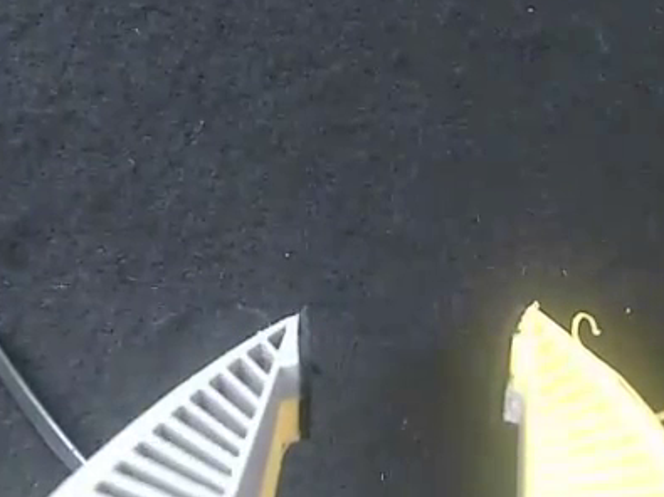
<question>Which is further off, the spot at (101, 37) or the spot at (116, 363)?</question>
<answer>spot at (101, 37)</answer>
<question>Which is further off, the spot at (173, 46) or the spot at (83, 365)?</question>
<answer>spot at (173, 46)</answer>
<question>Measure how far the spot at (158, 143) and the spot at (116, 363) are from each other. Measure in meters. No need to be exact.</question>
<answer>0.06</answer>
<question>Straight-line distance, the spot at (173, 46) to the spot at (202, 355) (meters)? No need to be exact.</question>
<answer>0.09</answer>
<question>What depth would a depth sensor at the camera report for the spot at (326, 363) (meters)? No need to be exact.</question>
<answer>0.19</answer>
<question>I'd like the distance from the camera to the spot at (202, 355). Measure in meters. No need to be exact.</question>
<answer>0.19</answer>
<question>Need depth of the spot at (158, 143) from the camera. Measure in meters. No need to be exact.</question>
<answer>0.21</answer>
